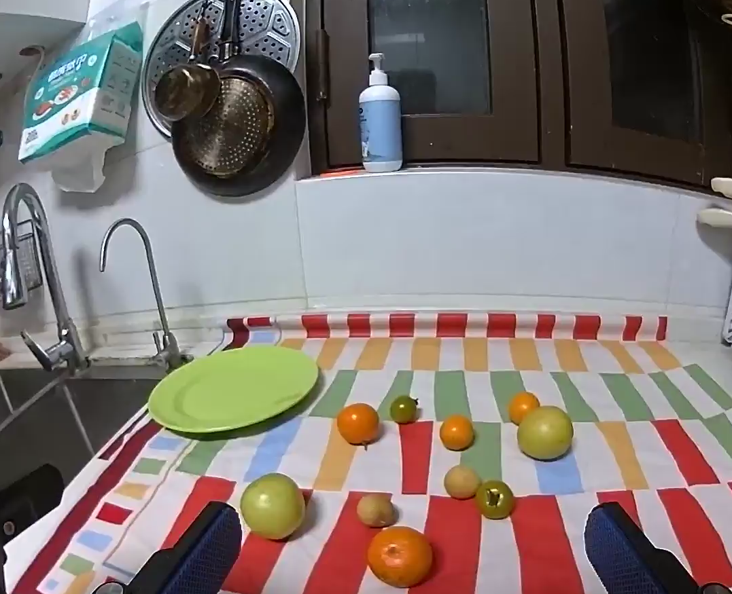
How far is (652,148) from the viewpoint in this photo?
1.817 feet

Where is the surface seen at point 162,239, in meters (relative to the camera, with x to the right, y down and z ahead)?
(-0.365, -0.116, 0.691)

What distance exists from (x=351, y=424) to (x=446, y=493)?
0.11 m

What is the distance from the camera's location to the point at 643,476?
28.9 cm

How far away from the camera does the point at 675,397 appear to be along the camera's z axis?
1.307 feet

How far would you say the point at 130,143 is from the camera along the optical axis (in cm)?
64.3

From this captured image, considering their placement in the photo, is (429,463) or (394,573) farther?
(429,463)

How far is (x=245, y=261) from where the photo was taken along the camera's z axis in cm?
67.6

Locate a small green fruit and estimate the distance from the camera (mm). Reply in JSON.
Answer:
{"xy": [404, 408], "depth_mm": 406}

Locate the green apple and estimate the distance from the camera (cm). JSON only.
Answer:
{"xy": [271, 506], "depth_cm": 26.6}

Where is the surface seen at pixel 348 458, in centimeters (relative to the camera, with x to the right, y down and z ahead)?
(-1.8, 14.8, 36.7)

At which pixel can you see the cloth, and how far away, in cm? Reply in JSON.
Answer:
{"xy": [543, 564], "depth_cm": 22.5}

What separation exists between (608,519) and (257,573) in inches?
10.20

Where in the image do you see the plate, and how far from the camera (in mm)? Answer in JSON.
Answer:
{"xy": [234, 391], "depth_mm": 506}

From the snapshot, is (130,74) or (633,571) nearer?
(633,571)

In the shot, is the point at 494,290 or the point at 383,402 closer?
the point at 383,402

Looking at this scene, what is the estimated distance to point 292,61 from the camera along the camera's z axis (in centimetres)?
55.9

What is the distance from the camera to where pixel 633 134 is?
555mm

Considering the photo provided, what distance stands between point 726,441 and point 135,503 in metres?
0.61

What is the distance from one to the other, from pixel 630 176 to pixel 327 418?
0.60 m

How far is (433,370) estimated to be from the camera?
0.52m
